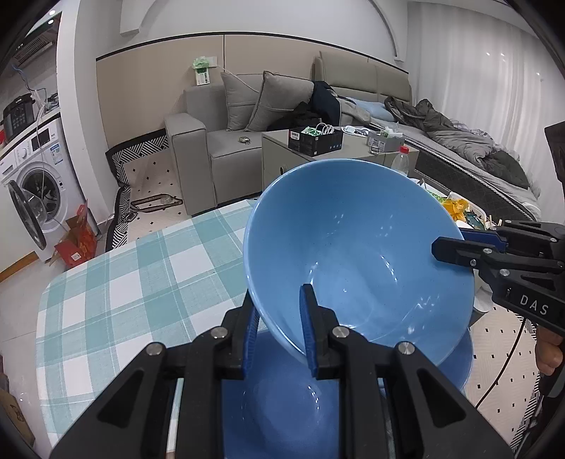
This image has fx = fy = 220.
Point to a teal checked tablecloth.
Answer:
x=117, y=290
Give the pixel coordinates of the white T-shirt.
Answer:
no white T-shirt in this image
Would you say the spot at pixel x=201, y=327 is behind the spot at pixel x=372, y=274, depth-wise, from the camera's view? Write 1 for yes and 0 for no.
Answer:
1
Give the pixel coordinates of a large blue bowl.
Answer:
x=357, y=247
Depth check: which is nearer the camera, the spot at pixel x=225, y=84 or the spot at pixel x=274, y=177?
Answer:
spot at pixel x=274, y=177
